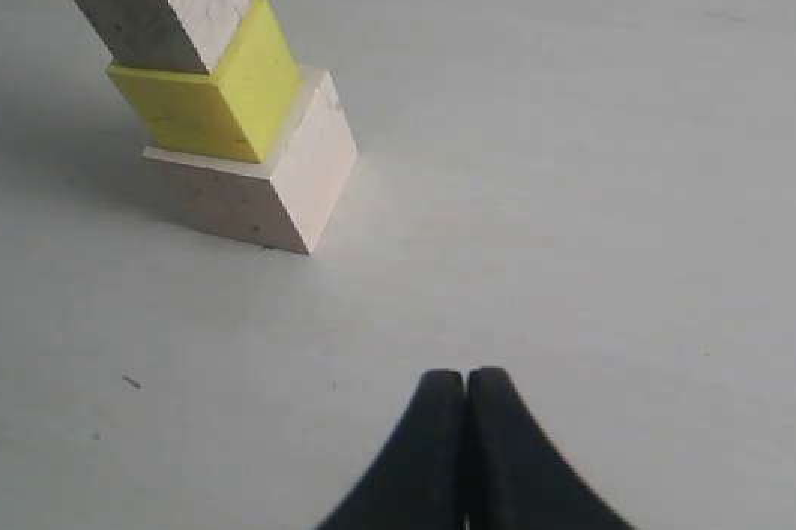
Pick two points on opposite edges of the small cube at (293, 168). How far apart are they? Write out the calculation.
True size ≈ 11.4 cm
Edges: (186, 221), (353, 139)
Size in the image = √((353 − 186)² + (221 − 139)²) = 186 px
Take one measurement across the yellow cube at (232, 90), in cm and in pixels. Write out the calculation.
True size ≈ 8.3 cm
Edges: (149, 129), (295, 62)
Size in the image = √((295 − 149)² + (129 − 62)²) = 161 px
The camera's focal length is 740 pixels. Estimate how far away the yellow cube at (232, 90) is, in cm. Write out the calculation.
Depth = focal length × true size ÷ size in the image = 740 × 8.3 ÷ 161 = 38.1 cm
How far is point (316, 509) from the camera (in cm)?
36.8
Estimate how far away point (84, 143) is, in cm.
52.6
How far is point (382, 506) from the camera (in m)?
0.077
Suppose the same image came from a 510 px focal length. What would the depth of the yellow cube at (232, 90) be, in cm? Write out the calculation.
Depth = focal length × true size ÷ size in the image = 510 × 8.3 ÷ 161 = 26.3 cm
